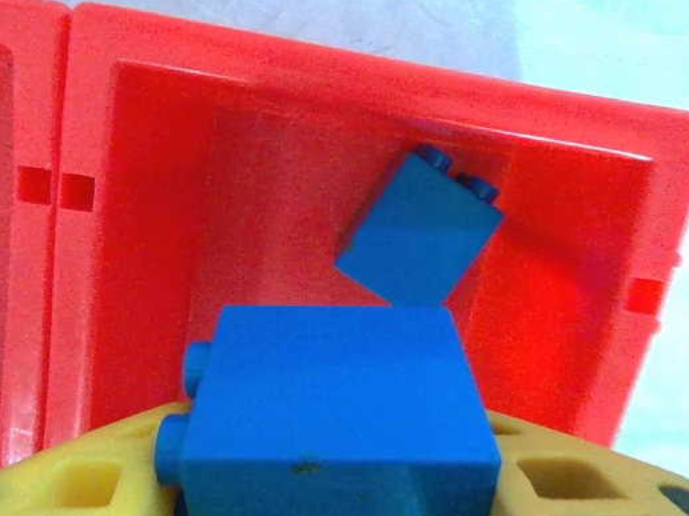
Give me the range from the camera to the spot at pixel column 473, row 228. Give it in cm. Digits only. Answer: 14.4
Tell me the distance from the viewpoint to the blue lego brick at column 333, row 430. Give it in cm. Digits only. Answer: 6.6
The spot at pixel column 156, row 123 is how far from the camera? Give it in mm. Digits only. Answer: 115
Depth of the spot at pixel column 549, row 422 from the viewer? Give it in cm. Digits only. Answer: 12.3
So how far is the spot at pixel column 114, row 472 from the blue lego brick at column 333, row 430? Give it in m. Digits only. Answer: 0.030
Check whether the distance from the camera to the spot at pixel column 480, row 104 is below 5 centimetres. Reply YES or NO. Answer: NO
